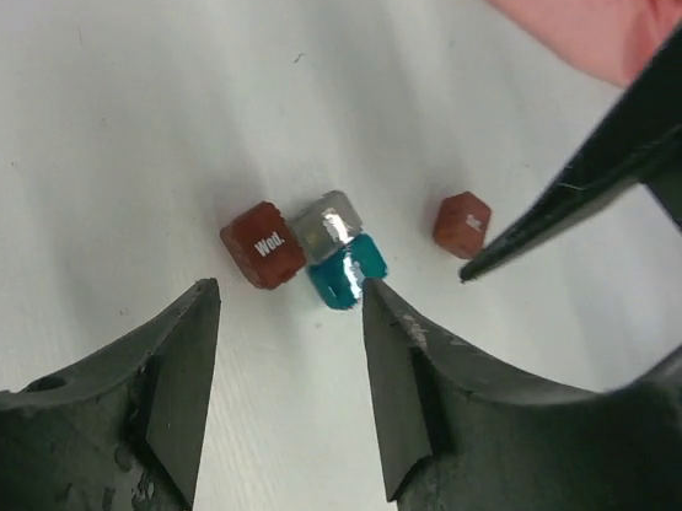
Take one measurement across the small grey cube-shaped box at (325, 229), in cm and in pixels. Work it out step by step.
True span ≈ 2.8 cm
Edges: (310, 205), (338, 249)
Apparent span = √((338 - 310)² + (249 - 205)²) = 52 px
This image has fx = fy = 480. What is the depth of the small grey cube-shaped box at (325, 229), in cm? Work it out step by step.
Distance from the camera = focal length · true span / apparent span = 480 · 2.8 / 52 = 25.8 cm
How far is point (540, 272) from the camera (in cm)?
36.8
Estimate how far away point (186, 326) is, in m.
0.103
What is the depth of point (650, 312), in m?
0.435
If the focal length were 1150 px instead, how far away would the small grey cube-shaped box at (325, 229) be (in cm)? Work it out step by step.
Distance from the camera = focal length · true span / apparent span = 1150 · 2.8 / 52 = 61.9 cm
